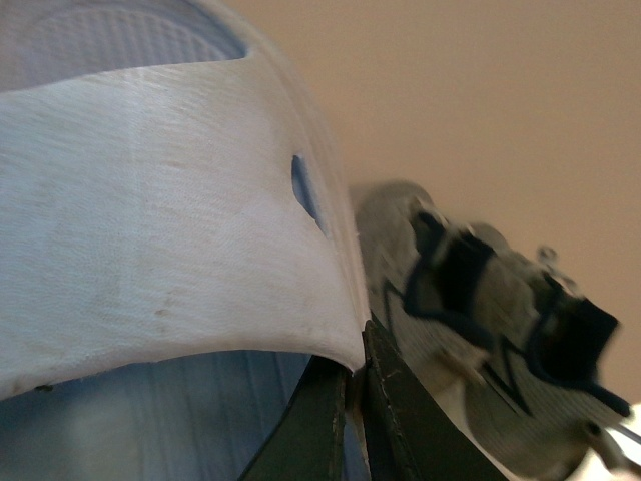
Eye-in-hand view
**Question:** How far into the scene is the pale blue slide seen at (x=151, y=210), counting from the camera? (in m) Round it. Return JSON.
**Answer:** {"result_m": 0.07}

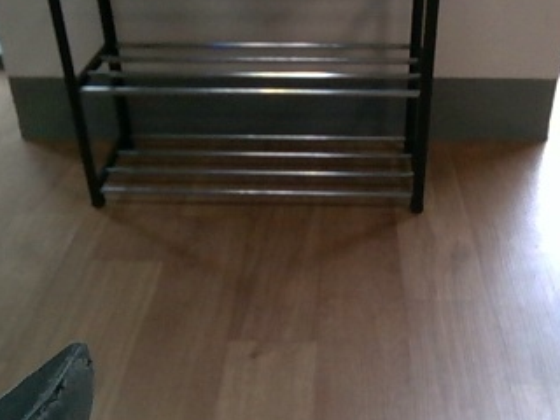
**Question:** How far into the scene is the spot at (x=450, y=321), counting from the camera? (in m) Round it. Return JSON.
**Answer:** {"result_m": 0.90}

